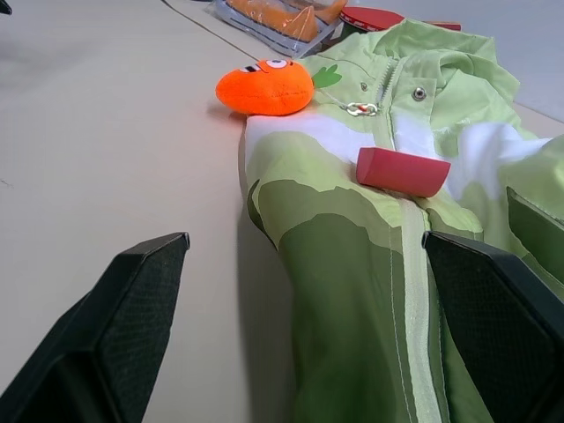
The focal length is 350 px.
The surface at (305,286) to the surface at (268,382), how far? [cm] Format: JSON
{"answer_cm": 4.7}
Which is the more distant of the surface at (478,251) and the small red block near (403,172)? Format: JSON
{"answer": "small red block near (403,172)"}
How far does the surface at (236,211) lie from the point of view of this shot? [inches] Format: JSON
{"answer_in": 9.1}
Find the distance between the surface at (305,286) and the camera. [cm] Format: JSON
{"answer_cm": 13.6}
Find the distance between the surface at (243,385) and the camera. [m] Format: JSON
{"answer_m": 0.144}
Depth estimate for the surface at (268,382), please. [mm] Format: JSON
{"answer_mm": 147}
